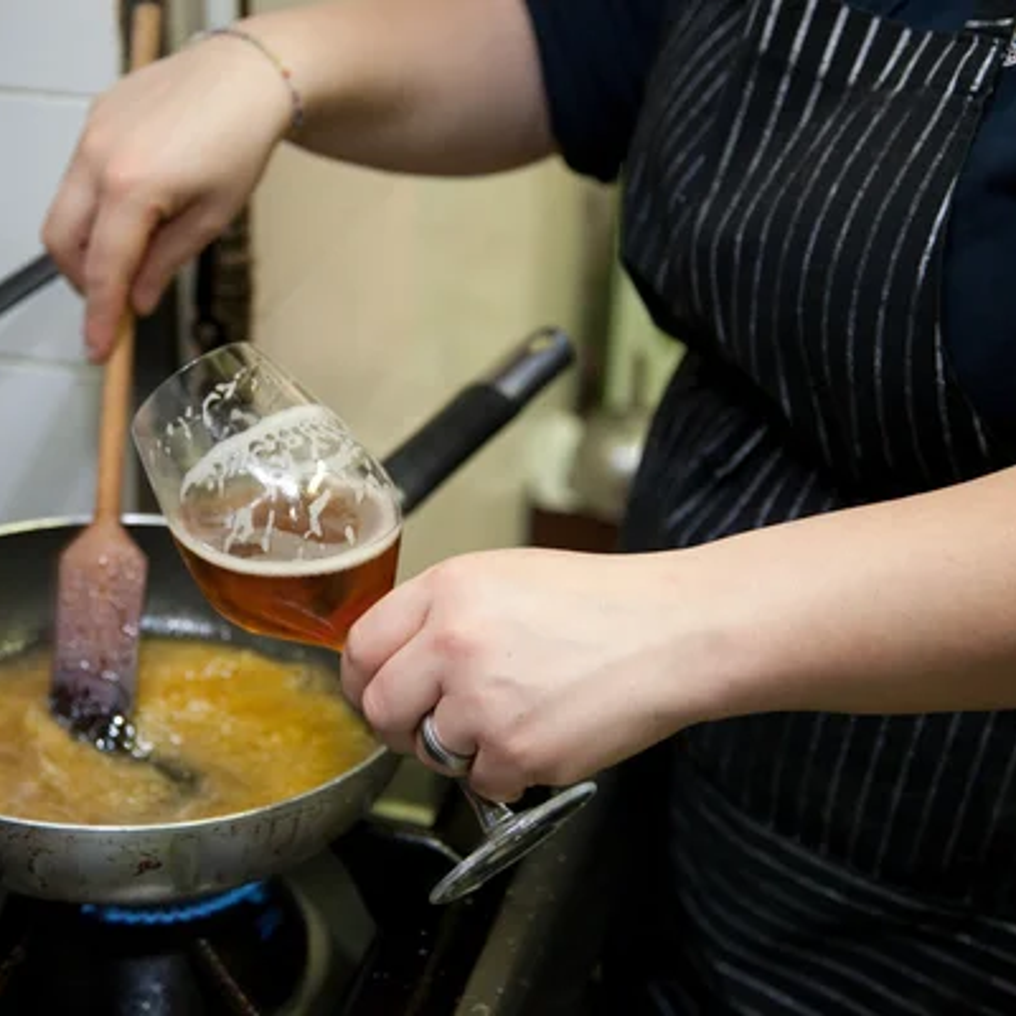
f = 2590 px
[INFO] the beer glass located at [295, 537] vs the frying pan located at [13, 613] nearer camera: The beer glass.
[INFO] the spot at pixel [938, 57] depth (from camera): 96.1 cm.
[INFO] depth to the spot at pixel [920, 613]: 81.8 cm.
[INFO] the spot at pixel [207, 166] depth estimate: 103.8 cm.
